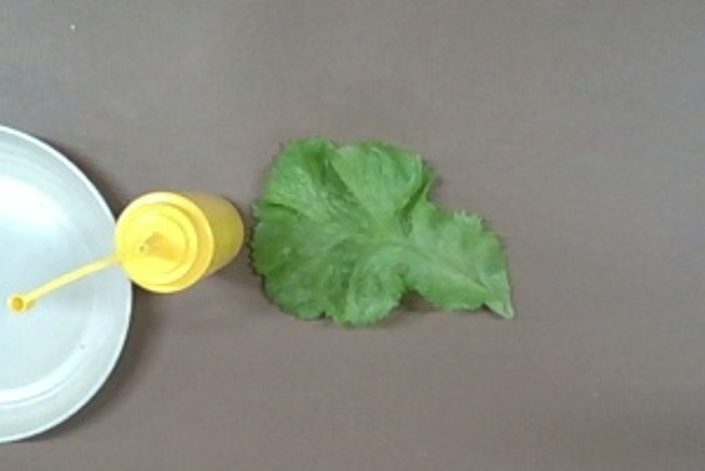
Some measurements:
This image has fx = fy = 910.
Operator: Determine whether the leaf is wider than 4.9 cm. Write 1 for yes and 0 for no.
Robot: 1
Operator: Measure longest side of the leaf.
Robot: ~14.7 cm
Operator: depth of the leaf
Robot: ~55.6 cm
